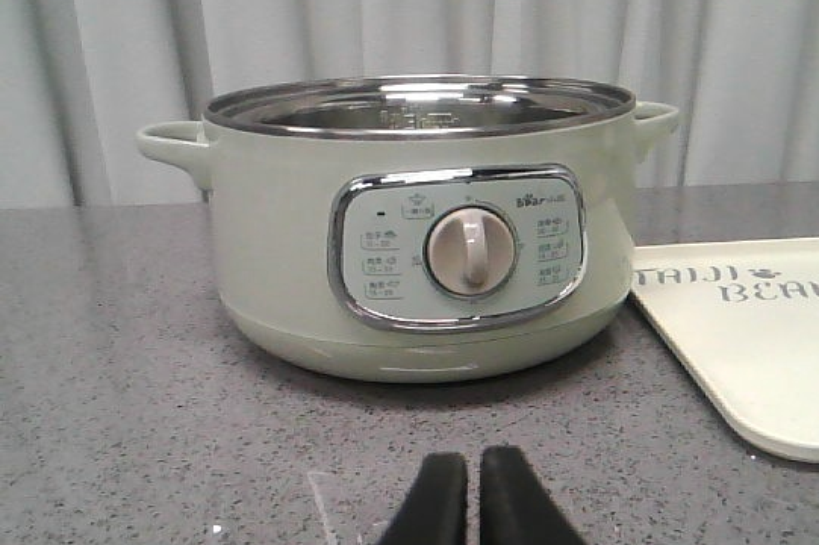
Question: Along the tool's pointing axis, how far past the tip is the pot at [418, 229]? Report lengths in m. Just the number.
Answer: 0.214

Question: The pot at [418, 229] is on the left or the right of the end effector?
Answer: left

